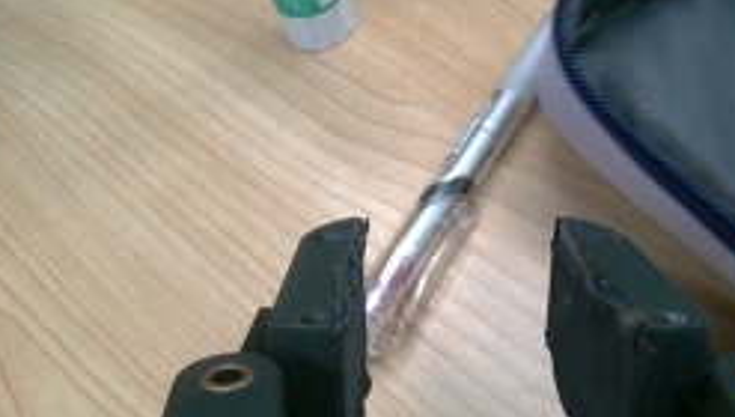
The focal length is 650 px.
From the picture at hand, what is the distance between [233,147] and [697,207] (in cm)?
13.9

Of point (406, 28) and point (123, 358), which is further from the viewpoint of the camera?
point (406, 28)

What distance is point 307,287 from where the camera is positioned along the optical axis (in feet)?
0.272

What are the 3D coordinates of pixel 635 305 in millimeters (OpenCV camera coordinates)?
(30, 11, 71)

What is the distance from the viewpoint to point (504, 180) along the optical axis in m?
0.177

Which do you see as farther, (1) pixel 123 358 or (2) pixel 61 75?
(2) pixel 61 75

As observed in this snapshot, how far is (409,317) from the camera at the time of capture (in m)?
0.160

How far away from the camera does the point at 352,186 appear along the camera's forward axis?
0.618ft

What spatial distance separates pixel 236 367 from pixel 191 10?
8.36 inches

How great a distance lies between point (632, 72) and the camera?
16.0 centimetres

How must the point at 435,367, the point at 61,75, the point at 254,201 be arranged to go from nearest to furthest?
the point at 435,367 < the point at 254,201 < the point at 61,75

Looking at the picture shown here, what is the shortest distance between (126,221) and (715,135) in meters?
0.165

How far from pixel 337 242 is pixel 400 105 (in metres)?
0.114

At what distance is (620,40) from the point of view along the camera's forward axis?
6.60 inches

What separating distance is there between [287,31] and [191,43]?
0.042 metres

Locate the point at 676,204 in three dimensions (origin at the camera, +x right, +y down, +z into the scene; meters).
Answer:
(0.061, -0.001, 0.123)

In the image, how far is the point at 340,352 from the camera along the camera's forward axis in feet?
0.245

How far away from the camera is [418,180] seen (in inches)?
7.23

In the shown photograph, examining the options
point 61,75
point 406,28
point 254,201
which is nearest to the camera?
point 254,201

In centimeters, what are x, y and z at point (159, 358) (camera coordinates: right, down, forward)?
(-5.4, 3.9, 17.1)

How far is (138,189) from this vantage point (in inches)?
8.16

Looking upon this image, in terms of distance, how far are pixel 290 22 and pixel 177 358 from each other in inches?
4.50
